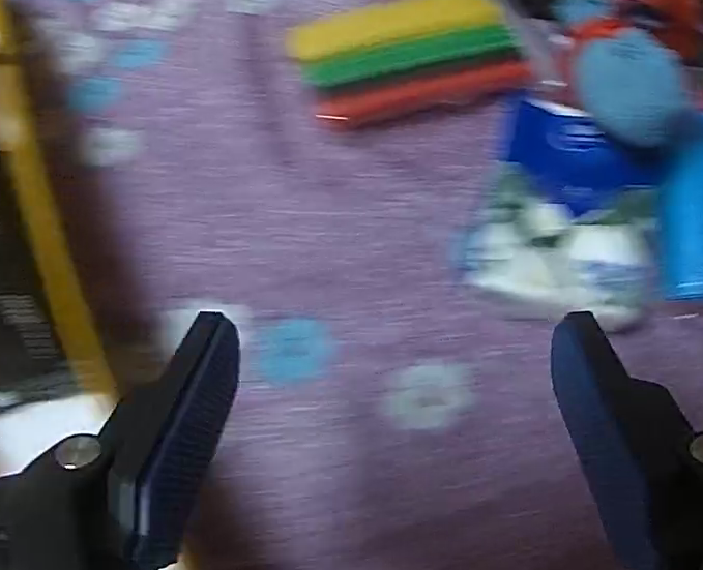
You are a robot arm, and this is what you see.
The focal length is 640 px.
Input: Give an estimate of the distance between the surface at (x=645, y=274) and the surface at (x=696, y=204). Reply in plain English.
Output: The distance separating the surface at (x=645, y=274) and the surface at (x=696, y=204) is roughly 1.4 inches.
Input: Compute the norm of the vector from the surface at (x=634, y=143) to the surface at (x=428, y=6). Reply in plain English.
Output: Measured point to point, the surface at (x=634, y=143) and the surface at (x=428, y=6) are 4.0 inches apart.
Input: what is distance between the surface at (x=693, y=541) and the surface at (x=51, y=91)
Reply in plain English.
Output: Measured point to point, the surface at (x=693, y=541) and the surface at (x=51, y=91) are 10.8 inches apart.
